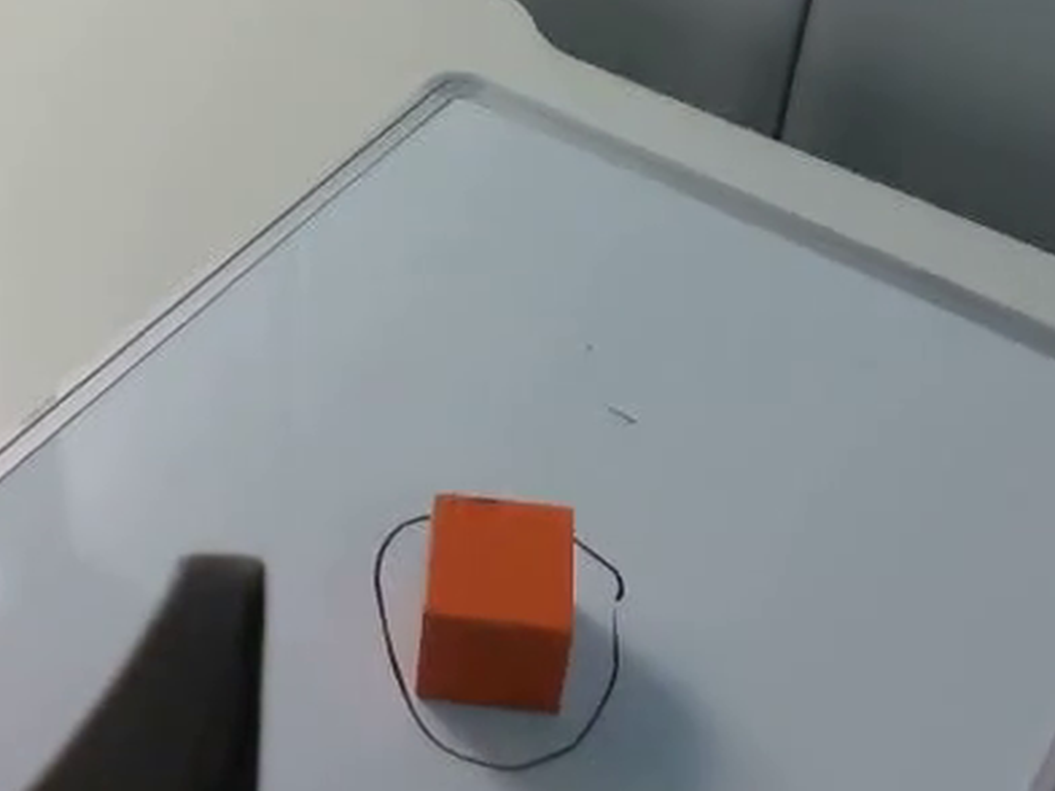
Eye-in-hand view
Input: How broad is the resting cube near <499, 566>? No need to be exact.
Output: 5 cm
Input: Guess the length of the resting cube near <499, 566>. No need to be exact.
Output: 7 cm
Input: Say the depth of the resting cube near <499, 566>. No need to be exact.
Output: 54 cm
